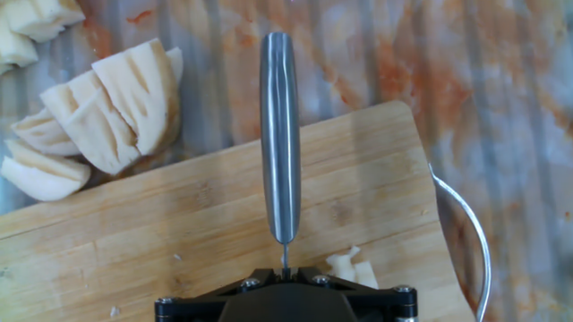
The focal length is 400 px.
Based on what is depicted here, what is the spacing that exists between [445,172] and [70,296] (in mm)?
298

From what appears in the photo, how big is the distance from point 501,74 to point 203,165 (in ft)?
0.79

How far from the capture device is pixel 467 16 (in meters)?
0.32

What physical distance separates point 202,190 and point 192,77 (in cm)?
9.3

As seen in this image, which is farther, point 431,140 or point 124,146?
point 431,140

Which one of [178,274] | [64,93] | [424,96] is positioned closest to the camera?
[64,93]

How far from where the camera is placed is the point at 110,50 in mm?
328

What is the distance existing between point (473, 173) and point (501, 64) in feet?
0.29

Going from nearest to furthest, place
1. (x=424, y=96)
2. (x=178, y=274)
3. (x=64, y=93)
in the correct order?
(x=64, y=93) → (x=178, y=274) → (x=424, y=96)

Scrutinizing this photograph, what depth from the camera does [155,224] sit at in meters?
0.30

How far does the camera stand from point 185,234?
30.0 centimetres

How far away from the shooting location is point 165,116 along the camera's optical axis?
0.962ft

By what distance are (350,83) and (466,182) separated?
0.12 m

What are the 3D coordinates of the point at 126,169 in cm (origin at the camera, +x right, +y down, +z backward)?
(-12.8, 0.2, -31.8)

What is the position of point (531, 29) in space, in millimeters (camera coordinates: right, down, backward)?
(190, -108, -319)

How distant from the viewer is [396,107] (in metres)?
0.30

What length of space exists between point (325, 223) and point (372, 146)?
0.07 metres

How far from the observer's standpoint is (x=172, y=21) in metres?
0.33

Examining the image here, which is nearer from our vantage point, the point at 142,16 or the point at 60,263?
the point at 60,263

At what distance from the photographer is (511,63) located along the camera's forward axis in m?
0.32

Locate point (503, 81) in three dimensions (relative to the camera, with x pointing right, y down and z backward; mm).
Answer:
(167, -67, -317)

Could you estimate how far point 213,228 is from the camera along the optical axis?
0.30 m

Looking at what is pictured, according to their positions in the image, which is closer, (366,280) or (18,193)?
(366,280)
